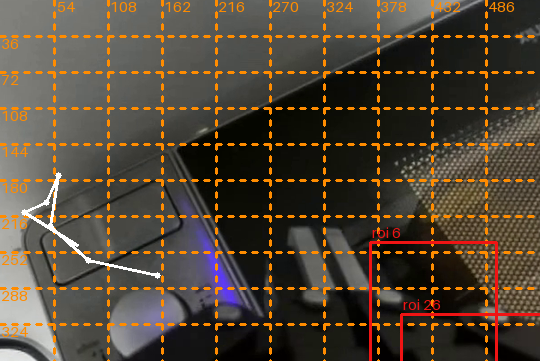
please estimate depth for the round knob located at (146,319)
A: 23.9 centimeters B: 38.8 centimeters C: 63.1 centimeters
A
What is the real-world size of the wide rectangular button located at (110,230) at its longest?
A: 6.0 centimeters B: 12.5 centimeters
A
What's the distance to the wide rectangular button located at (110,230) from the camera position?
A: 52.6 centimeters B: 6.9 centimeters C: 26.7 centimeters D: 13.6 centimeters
C
